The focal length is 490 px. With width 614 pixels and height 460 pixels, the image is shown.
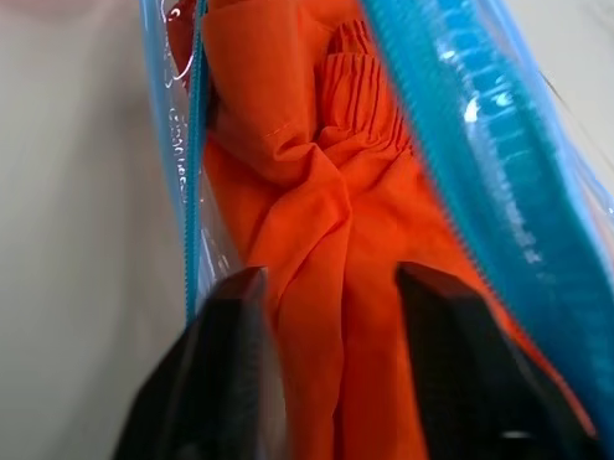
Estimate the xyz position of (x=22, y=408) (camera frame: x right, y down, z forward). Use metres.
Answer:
(-0.064, 0.040, 0.109)

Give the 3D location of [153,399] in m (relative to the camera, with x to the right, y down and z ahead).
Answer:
(-0.020, 0.022, 0.064)

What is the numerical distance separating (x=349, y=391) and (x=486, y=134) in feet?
0.205

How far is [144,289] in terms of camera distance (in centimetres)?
13.2

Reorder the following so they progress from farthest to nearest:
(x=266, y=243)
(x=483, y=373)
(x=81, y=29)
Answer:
(x=81, y=29) > (x=266, y=243) > (x=483, y=373)

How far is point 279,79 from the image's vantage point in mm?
125

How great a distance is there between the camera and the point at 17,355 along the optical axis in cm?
11.4

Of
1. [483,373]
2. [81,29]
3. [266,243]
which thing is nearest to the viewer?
[483,373]

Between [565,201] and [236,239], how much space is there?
79 millimetres

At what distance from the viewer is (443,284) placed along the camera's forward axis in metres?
0.085

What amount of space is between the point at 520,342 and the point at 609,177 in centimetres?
25.1

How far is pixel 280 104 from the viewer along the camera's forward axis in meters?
0.125

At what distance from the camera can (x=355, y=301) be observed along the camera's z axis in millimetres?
121

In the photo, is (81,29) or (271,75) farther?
(81,29)

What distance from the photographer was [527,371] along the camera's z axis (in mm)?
65

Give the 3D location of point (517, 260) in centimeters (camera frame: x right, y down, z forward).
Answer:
(3.1, 0.5, 7.1)

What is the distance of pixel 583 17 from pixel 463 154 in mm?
415

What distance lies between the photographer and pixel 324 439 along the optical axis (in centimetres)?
10.1

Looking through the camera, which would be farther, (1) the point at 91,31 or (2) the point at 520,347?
(1) the point at 91,31

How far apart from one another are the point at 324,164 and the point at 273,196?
0.052 ft

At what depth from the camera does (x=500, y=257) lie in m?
0.073

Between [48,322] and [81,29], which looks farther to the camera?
[81,29]
